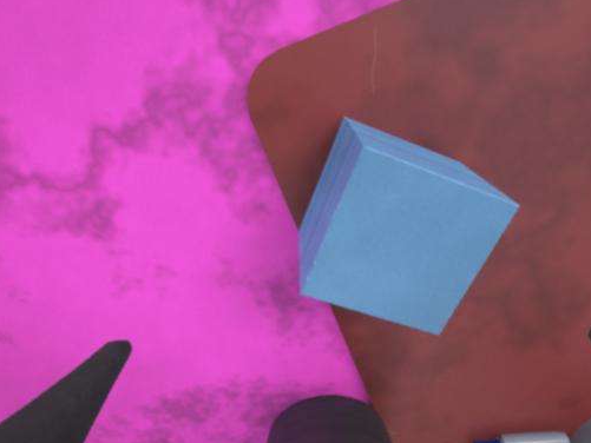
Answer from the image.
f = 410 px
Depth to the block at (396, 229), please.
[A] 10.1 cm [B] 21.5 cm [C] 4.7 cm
[A] 10.1 cm
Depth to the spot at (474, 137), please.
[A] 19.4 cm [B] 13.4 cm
[B] 13.4 cm
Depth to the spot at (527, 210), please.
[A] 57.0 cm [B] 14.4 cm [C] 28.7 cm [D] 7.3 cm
[B] 14.4 cm
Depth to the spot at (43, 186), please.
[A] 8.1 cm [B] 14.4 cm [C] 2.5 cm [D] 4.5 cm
[B] 14.4 cm
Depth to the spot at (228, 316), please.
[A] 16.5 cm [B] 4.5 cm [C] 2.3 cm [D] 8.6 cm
[A] 16.5 cm
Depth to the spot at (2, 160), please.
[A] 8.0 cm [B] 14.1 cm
[B] 14.1 cm
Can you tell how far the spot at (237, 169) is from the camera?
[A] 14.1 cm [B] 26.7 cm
[A] 14.1 cm
